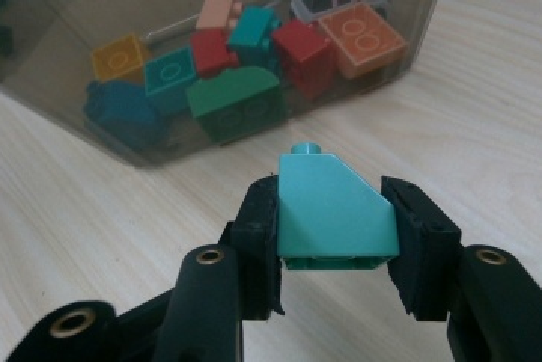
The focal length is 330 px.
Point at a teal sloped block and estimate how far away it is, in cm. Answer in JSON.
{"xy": [336, 214], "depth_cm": 9.0}
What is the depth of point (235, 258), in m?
0.070
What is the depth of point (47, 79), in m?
0.121
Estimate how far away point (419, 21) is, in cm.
16.5
